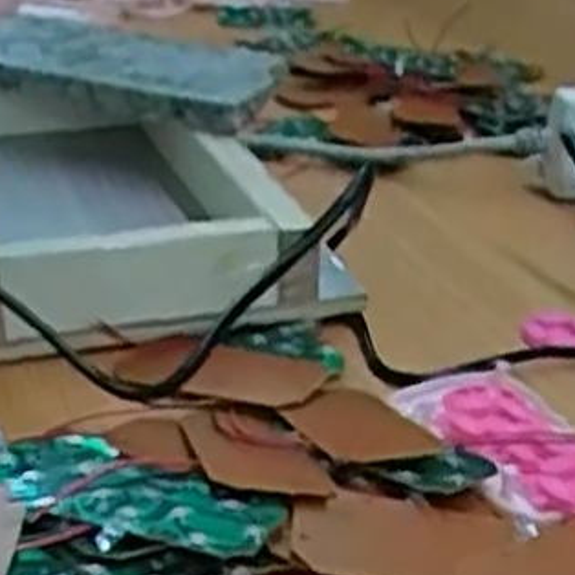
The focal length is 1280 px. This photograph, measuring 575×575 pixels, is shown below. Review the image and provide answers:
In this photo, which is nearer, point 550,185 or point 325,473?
point 325,473

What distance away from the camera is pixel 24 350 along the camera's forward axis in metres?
0.466

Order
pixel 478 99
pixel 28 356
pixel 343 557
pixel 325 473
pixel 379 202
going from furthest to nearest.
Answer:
pixel 478 99 → pixel 379 202 → pixel 28 356 → pixel 325 473 → pixel 343 557

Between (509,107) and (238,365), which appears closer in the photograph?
(238,365)

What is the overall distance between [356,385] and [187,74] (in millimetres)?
219

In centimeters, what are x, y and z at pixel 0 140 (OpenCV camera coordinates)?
(-15.0, -7.7, 68.4)

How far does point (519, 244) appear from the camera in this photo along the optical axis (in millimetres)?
665

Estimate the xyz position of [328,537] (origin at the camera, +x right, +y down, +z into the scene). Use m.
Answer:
(0.012, 0.071, 0.358)

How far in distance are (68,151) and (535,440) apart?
1.158 ft

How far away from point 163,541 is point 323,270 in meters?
0.189

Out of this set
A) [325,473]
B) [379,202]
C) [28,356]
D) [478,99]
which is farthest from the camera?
[478,99]

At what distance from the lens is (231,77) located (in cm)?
64.4

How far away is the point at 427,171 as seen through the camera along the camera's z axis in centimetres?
68.1

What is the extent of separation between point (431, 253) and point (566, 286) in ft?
0.266

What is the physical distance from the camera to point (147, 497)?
14.26 inches

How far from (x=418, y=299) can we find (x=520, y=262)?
0.068m

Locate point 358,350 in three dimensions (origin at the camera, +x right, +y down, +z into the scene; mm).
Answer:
(27, 25, 493)

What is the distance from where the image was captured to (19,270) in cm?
45.9

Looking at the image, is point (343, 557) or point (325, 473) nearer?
point (343, 557)

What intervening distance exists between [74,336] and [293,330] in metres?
0.085

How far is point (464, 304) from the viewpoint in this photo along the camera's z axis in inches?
25.78

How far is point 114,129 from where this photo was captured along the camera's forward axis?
66.2 centimetres

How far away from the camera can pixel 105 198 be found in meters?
0.699
